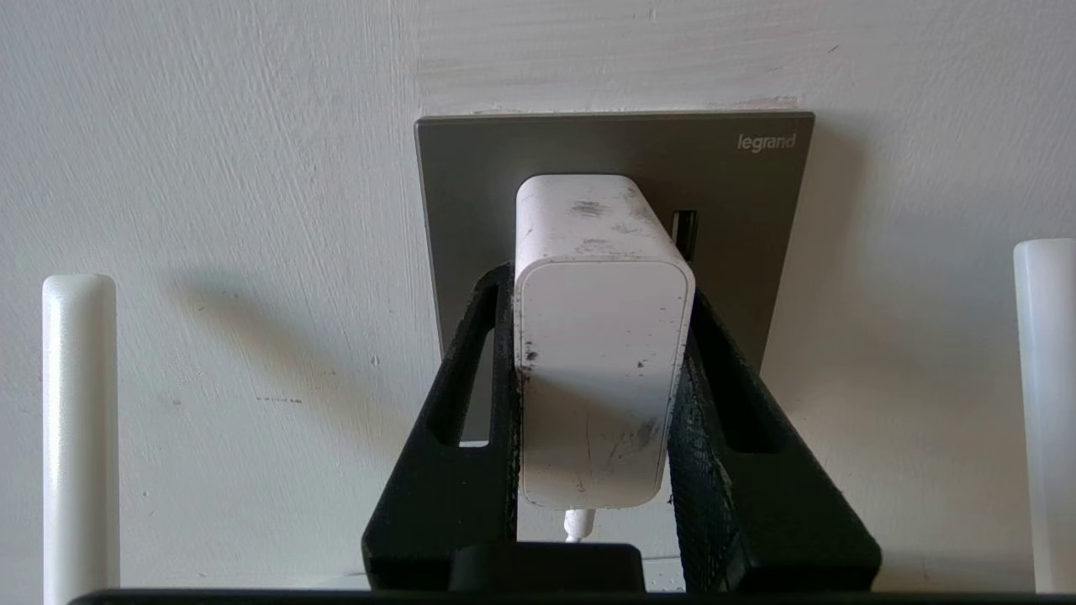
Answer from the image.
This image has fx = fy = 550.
Does the small white rounded cube adapter span more than 1.7 cm in width?
A. Yes
B. No
-> A
If the dark grey square wall socket at [715, 162] marks the destination, how far should the small white rounded cube adapter at [603, 299] travel left/right, up/down and forward/back as the camera sees it?
A. left by 2.9 cm, down by 3.1 cm, forward by 2.9 cm
B. right by 2.9 cm, down by 3.1 cm, forward by 2.9 cm
C. right by 2.9 cm, up by 3.1 cm, forward by 2.9 cm
D. left by 2.9 cm, up by 3.1 cm, forward by 2.9 cm
-> C
